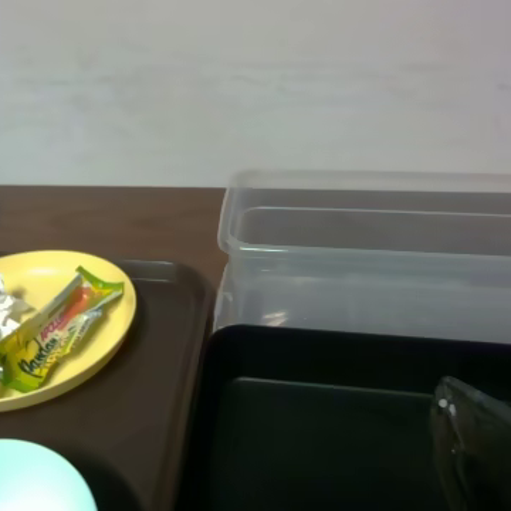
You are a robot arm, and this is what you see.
**Question:** Please find the distance between the yellow plate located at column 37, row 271 and the gripper's fingertips.
**Answer:** 36.6 cm

